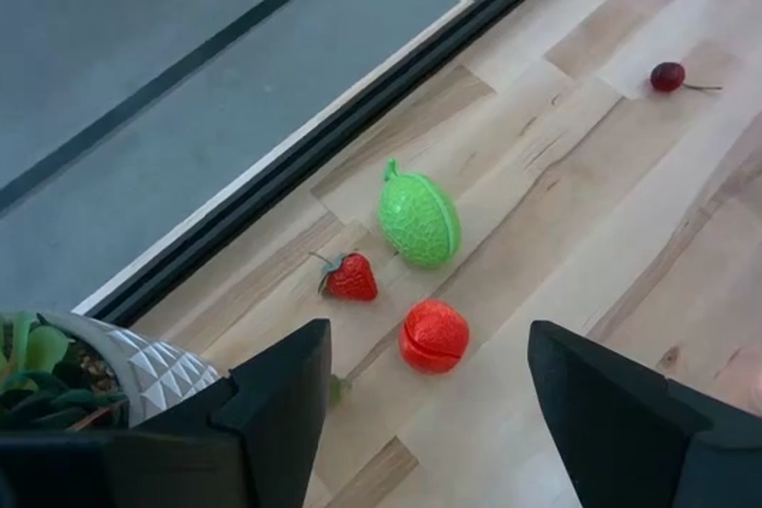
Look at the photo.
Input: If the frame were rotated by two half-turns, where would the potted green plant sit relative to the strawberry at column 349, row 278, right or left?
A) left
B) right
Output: A)
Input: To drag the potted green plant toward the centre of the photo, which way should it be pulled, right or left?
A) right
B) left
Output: A)
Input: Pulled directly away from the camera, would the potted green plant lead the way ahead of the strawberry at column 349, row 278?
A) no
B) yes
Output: A)
